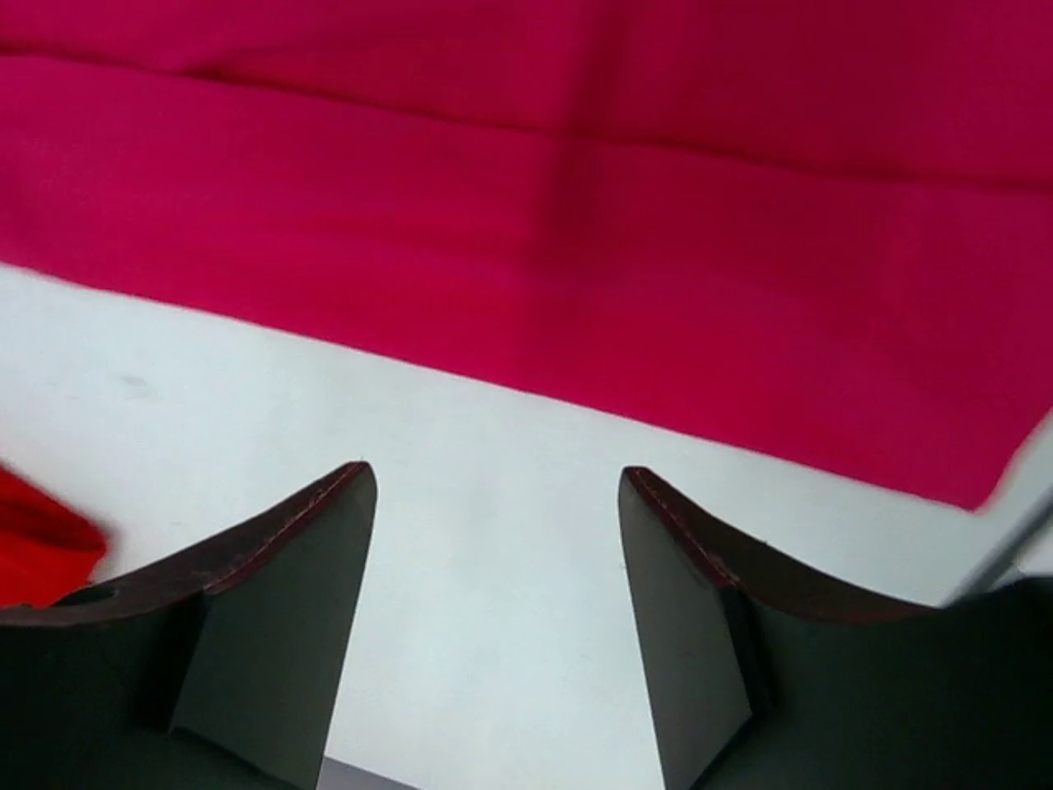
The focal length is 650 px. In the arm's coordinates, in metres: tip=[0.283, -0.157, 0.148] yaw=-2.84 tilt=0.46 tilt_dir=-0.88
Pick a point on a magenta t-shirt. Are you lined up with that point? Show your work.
Magenta t-shirt: at (658, 247)
Spot straight below the gripper: (566, 313)
Gap right in the picture ≈ 0.034 m
Gap up in the picture ≈ 0.029 m
Picture right, in the arm's axes = (cos(yaw), sin(yaw)) = (cos(-2.84), sin(-2.84)) = (-0.955, -0.297)
Picture up, in the arm's axes = (-sin(yaw), cos(yaw)) = (0.297, -0.955)
Move = gap right × picture right + gap up × picture up = 0.034 × (-0.955, -0.297) + 0.029 × (0.297, -0.955) = (-0.024, -0.038) m
New position = tip + move = (0.283, -0.157) + (-0.024, -0.038) = (0.259, -0.195) m
Length of the move = √((-0.024)² + (-0.038)²) = 0.045 m
Lined up (within 0.02 m)? 0.045 ≥ 0.02, so no
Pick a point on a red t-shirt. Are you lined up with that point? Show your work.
Red t-shirt: at (33, 537)
Spot straight below the gripper: (566, 313)
Gap right in the picture ≈ -0.297 m
Gap up in the picture ≈ -0.147 m
Picture right, in the arm's axes = (cos(yaw), sin(yaw)) = (cos(-2.84), sin(-2.84)) = (-0.955, -0.297)
Picture up, in the arm's axes = (-sin(yaw), cos(yaw)) = (0.297, -0.955)
Move = gap right × picture right + gap up × picture up = -0.297 × (-0.955, -0.297) + (-0.147) × (0.297, -0.955) = (0.240, 0.229) m
New position = tip + move = (0.283, -0.157) + (0.240, 0.229) = (0.523, 0.072) m
Length of the move = √(0.240² + 0.229²) = 0.332 m
Lined up (within 0.02 m)? 0.332 ≥ 0.02, so no
